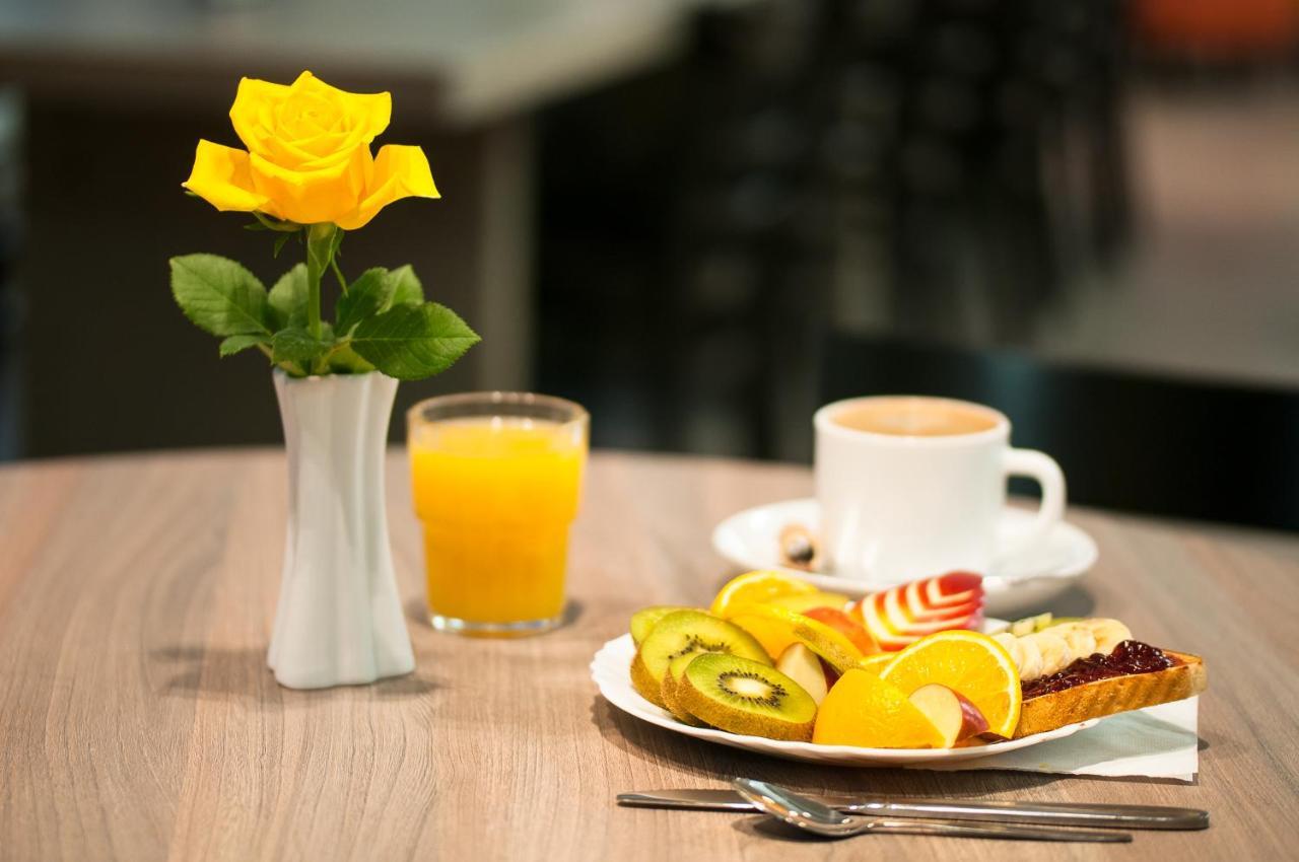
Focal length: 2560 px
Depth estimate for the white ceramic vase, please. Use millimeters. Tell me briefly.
About 969 mm from the camera.

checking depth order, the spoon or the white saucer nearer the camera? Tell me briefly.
The spoon.

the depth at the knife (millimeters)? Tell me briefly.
I'd say 850 mm.

